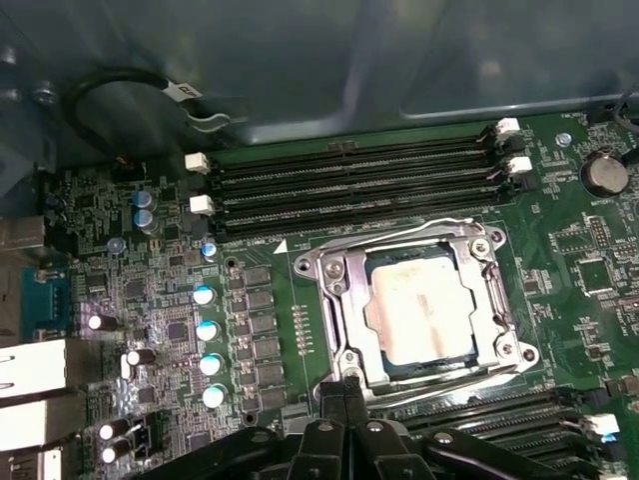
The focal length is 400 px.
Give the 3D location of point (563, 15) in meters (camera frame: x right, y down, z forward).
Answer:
(0.091, -0.084, 0.144)

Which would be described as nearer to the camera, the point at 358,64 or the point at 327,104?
the point at 358,64

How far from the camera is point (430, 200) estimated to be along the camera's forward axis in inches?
7.53

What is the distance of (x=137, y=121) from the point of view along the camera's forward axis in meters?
0.16

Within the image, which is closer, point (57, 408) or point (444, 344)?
point (57, 408)

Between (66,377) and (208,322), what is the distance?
5.2 cm

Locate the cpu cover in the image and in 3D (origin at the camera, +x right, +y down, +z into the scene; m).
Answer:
(339, 299), at (0.010, 0.024, 0.174)

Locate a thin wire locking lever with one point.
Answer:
[399,233]

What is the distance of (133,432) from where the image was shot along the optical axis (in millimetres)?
149

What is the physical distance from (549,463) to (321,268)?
0.411 feet

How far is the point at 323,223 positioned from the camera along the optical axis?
185mm

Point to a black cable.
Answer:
(126, 75)

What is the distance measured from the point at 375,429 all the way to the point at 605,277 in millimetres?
152

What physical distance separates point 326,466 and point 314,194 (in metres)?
0.12

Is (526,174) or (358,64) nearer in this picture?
(358,64)

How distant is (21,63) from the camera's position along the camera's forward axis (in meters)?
0.12

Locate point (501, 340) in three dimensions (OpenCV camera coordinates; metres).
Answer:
(0.081, 0.042, 0.173)

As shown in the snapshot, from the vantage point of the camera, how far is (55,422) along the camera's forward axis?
0.452 feet

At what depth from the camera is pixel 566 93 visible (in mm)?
198

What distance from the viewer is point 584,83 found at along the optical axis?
0.19 meters
